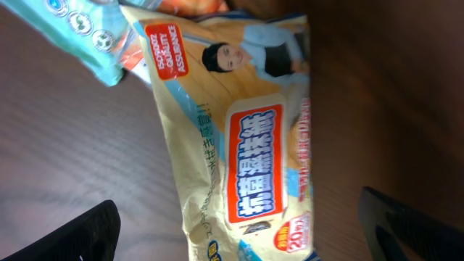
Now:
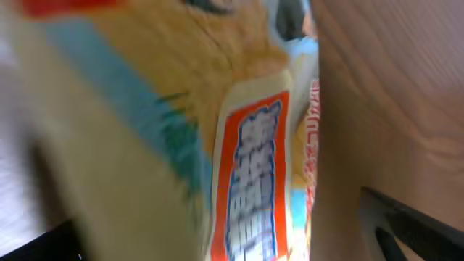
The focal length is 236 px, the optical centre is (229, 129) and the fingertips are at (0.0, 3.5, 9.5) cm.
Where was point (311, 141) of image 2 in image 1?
[303, 138]
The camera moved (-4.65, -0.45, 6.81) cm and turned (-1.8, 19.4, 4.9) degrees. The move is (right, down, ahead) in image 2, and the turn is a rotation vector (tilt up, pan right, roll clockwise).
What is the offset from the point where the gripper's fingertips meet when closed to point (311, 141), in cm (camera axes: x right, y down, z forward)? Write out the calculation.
In image 1: (303, 138)
Lens distortion: small
Without the rotation = (303, 138) rotated by (1.8, -19.4, -4.9) degrees = (221, 128)
Parallax in x = 221 − 311 = -90 px
Pixels from centre = 221 − 229 = -8 px
Depth = (focal length × move right − pixels from centre × move ahead) / parallax = (236 × (-4.65) − (-8) × 6.81) / (-90) = (-1097.4 − (-54.48)) / (-90) = -1042.92 / (-90) = 11.6 cm
Right of the camera = (x − centre x) × depth / focal length = (311 − 229) × 11.6 / 236 = 4.0 cm
Down from the camera = (y − centre y) × depth / focal length = (141 − 129) × 11.6 / 236 = 0.6 cm
Offset = (right, down, depth) − fingertips = (4.0, 0.6, 11.6) − (0.0, 3.5, 9.5) = (4.0, -2.9, 2.1) cm
Between the fingers? no
